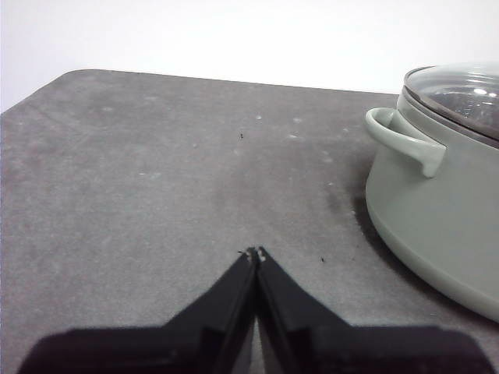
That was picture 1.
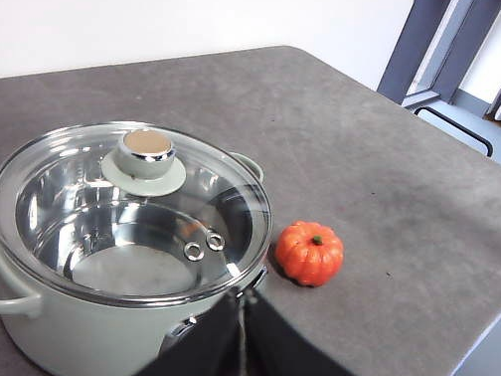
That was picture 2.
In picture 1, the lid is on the right.
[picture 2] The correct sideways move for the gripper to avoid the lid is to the right.
